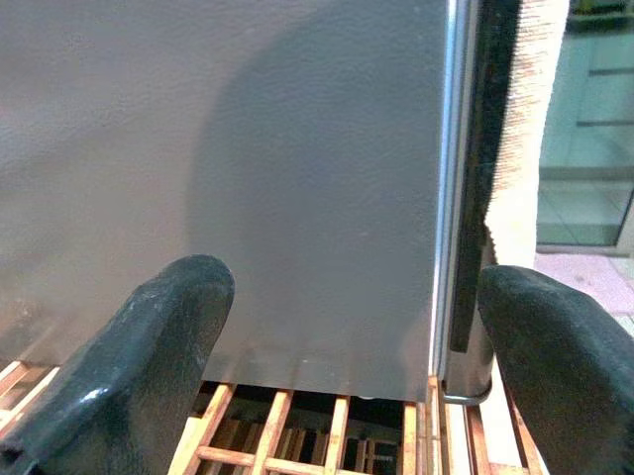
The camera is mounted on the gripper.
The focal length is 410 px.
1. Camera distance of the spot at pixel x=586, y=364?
The camera is 6.3 centimeters from the spot at pixel x=586, y=364.
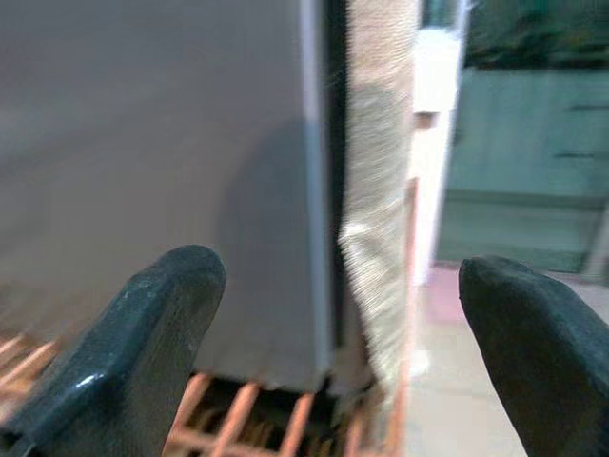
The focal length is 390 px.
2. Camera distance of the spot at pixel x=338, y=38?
The camera is 17.6 centimeters from the spot at pixel x=338, y=38.
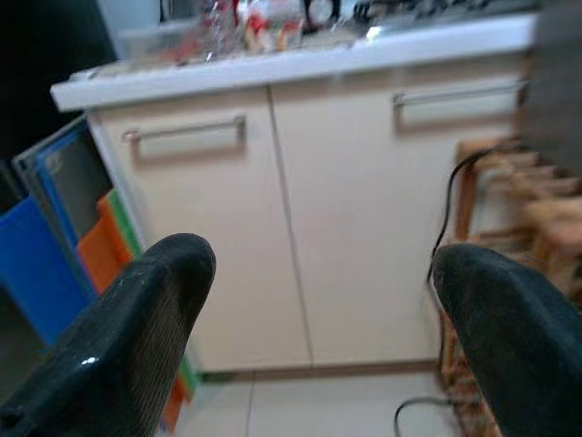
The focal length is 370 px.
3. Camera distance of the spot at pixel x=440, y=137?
The camera is 59.1 centimeters from the spot at pixel x=440, y=137.
